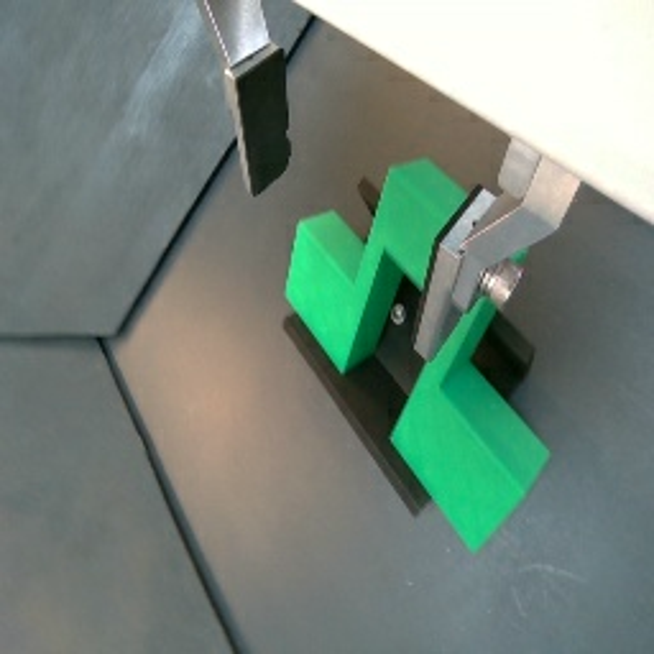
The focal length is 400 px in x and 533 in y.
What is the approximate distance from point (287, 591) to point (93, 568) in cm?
13.8

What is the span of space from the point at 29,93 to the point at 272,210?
0.207 meters

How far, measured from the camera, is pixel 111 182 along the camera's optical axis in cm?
34.0

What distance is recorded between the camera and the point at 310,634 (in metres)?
0.256

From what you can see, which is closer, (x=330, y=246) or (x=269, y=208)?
(x=330, y=246)

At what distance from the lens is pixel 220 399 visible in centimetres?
31.6

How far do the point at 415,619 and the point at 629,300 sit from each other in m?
0.181

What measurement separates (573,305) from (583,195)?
0.166ft

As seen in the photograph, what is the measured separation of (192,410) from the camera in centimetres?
32.5

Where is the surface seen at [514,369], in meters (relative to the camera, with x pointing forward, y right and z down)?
(0.224, 0.110, 0.018)

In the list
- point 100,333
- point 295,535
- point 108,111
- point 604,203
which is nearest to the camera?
point 604,203

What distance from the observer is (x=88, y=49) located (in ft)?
1.039

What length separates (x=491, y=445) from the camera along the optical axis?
180mm

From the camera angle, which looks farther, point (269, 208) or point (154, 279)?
point (154, 279)

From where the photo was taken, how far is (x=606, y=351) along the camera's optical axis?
21.6cm

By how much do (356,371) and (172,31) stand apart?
25.7 centimetres

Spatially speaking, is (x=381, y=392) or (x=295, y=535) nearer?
(x=381, y=392)

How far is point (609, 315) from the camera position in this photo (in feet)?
0.716

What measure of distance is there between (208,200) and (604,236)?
297mm

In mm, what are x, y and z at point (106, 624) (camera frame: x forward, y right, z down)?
(262, -142, 149)

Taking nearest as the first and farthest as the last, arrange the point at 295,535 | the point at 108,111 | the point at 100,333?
the point at 295,535 < the point at 108,111 < the point at 100,333

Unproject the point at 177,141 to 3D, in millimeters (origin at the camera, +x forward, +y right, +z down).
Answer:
(340, -122, -119)

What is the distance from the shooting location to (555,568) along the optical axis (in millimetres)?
210
